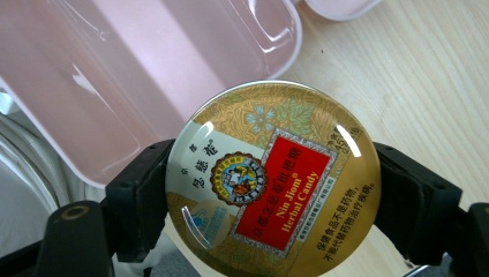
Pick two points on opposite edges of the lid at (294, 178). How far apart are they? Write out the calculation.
True size ~ 6.2 cm
Edges: (166, 178), (380, 178)
Apparent size = 380 - 166 = 214 px
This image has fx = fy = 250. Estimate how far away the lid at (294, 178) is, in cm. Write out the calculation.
Distance = focal length * true size / apparent size = 250 * 6.2 / 214 = 7.2 cm
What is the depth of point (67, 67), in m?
0.261
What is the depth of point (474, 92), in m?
0.272
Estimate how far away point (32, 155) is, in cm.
32.3
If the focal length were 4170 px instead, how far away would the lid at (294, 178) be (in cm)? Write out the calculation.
Distance = focal length * true size / apparent size = 4170 * 6.2 / 214 = 120.8 cm
